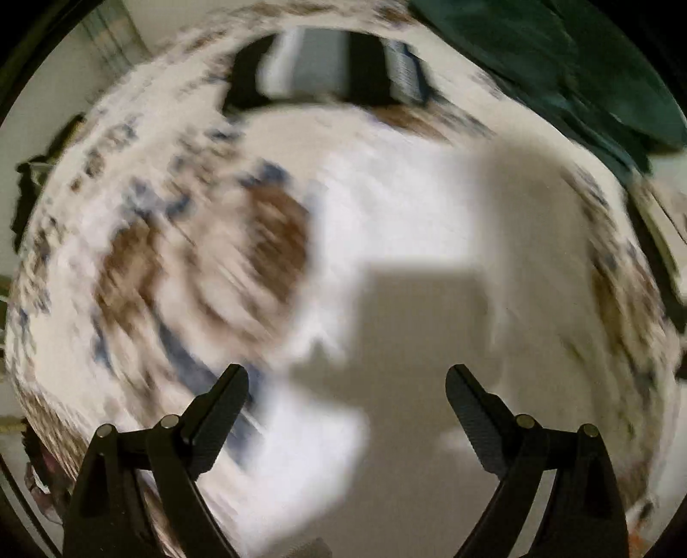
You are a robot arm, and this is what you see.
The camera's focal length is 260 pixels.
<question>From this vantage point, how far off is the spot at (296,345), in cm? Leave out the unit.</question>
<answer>19</answer>
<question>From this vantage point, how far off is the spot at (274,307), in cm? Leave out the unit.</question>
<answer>19</answer>
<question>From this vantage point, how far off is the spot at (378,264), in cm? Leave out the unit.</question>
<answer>20</answer>
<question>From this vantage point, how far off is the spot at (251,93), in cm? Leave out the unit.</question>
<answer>25</answer>
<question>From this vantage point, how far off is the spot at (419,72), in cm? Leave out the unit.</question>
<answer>26</answer>
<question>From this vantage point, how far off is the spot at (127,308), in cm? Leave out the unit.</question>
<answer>19</answer>
